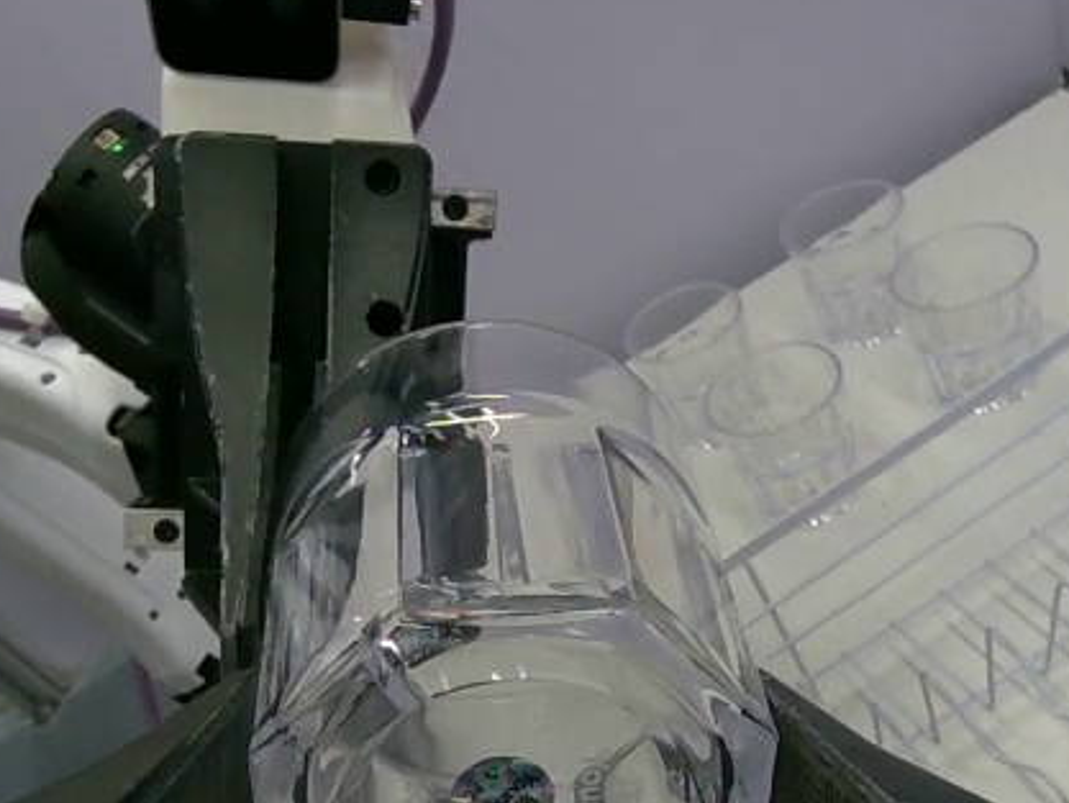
Is the pixel column number of the cup higher than that of the image's centre column?
Answer: Yes.
If I pad the canvas so the cup ends up centred, which side needs no padding, right or left?
Answer: Left.
